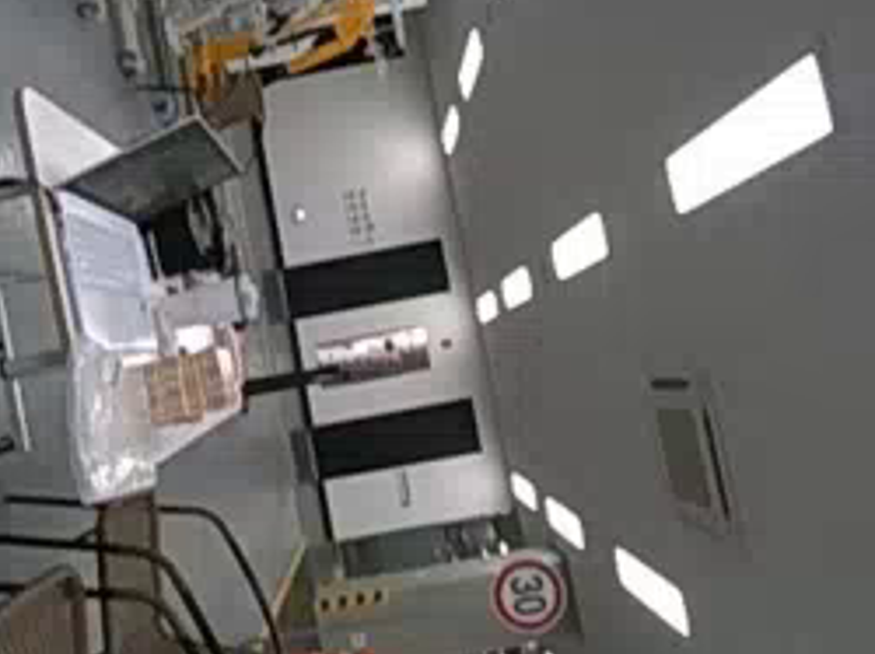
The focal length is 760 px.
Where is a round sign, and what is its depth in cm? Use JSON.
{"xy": [530, 585], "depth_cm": 461.9}
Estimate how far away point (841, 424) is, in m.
2.722
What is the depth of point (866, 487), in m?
2.654
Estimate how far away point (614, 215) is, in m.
4.630
